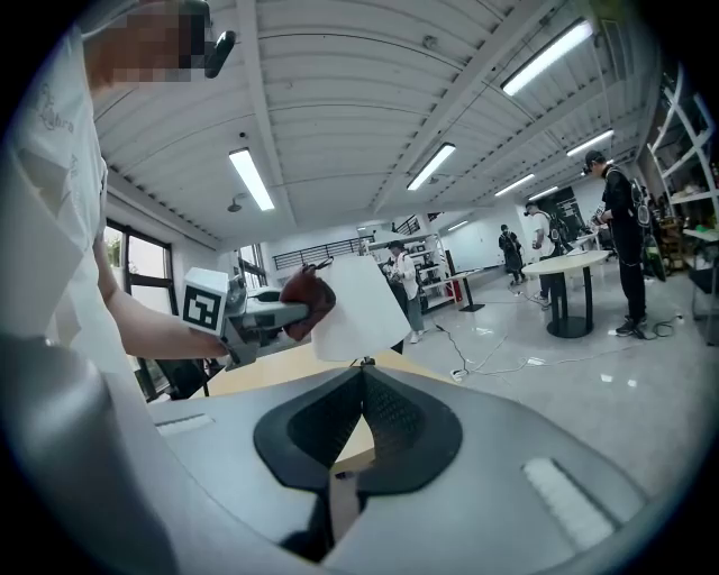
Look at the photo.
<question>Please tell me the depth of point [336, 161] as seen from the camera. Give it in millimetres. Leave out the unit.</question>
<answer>2254</answer>
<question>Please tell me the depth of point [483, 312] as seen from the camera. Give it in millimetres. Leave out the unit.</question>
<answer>2720</answer>
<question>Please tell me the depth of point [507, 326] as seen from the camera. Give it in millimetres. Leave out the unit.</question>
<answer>1909</answer>
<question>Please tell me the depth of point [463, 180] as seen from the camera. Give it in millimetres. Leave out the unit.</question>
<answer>3510</answer>
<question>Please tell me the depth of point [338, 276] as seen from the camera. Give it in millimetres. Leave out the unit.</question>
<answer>300</answer>
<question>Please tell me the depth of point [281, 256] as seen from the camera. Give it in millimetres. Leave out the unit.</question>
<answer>4200</answer>
